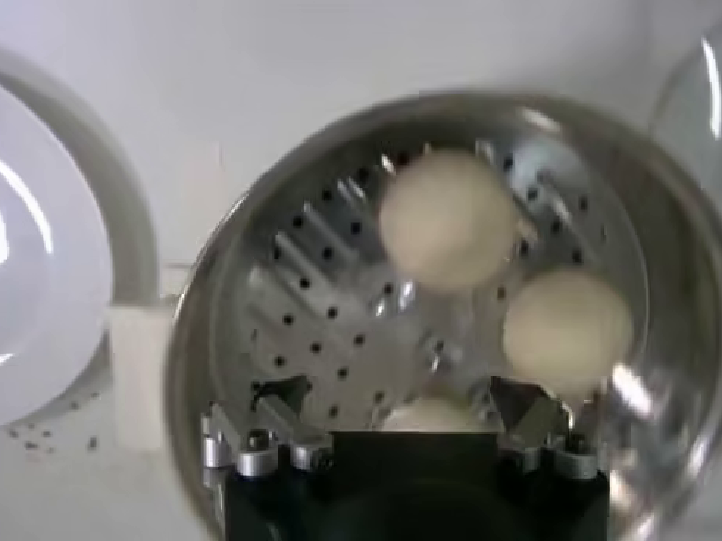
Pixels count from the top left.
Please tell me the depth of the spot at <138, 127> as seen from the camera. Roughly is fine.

0.40 m

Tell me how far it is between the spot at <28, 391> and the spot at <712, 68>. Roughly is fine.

0.67 m

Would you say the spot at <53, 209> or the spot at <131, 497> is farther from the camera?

the spot at <131, 497>

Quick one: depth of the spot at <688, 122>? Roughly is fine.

0.43 m

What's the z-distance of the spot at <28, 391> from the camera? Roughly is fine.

0.43 m

